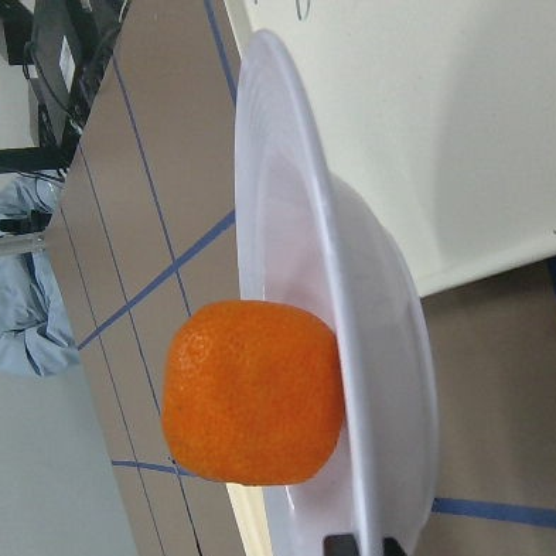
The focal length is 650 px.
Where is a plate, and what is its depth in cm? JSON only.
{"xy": [352, 293], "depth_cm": 12.9}
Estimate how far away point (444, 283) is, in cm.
33.5
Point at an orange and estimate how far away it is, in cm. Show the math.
Pixel: (252, 389)
Opposite edges: (247, 484), (260, 302)
Span in pixels = sqrt((260 - 247)^2 + (484 - 302)^2) = 182 px
Real span ≈ 5.0 cm
Distance = focal length * real span / span in pixels = 650 * 5.0 / 182 = 17.9 cm
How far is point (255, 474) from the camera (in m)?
0.18
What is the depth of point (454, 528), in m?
0.39
